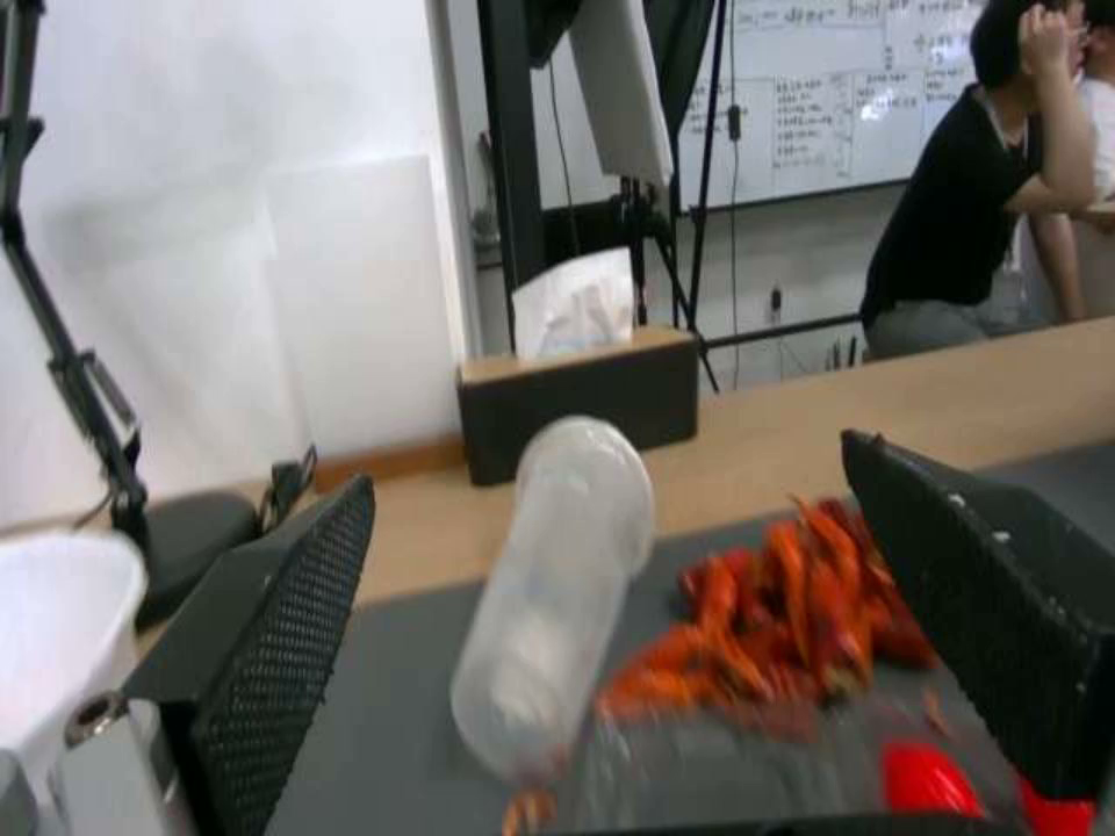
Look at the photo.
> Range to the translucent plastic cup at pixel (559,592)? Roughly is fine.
28 centimeters.
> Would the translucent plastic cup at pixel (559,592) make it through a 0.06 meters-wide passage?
Nope.
